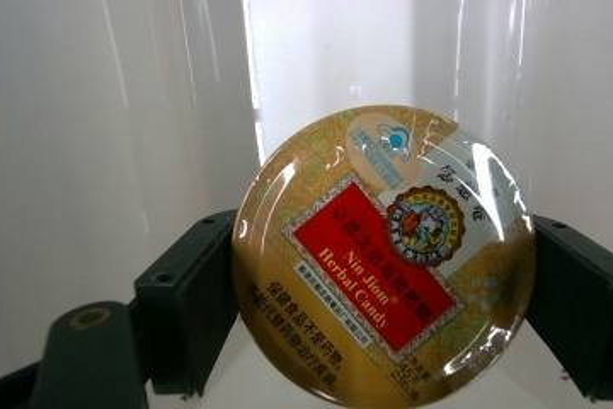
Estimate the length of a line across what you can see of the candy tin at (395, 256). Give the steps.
Actual size ≈ 6.8 cm
Endpoints: (234, 256), (533, 256)
Size in pixels = 533 - 234 = 299 px
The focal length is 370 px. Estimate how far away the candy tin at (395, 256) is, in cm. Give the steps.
Distance = focal length · actual size / size in pixels = 370 · 6.8 / 299 = 8.4 cm
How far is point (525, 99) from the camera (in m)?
0.175
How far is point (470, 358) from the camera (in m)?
0.084
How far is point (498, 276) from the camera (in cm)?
8.2
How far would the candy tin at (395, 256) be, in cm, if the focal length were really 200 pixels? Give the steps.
Distance = focal length · actual size / size in pixels = 200 · 6.8 / 299 = 4.5 cm
